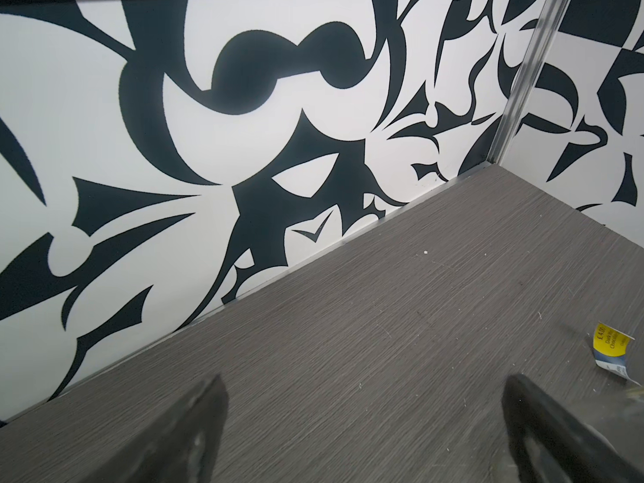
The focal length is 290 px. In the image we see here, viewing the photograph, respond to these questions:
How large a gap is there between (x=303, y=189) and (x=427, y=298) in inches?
10.59

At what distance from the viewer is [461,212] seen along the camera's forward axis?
62.1cm

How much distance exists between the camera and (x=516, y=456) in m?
0.09

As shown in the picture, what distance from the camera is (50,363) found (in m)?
0.42

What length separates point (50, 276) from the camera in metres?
0.36

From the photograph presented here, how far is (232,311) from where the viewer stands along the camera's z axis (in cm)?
48.6

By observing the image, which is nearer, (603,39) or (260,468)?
(260,468)

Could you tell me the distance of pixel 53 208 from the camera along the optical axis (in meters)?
0.32

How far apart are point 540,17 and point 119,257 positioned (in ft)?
2.86

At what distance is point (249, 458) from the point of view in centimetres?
35.8

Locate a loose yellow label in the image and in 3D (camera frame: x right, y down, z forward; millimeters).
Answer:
[610,348], at (436, 152, 392)

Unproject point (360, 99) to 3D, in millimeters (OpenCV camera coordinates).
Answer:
(62, -207, 438)

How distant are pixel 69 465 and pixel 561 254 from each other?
79.6 centimetres

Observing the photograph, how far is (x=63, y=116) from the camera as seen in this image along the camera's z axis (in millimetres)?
285

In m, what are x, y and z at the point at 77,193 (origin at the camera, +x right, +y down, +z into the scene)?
(-0.241, -0.046, 0.325)

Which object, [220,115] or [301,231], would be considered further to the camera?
[301,231]

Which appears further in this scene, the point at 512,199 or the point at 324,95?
the point at 512,199

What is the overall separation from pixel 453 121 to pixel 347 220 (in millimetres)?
314
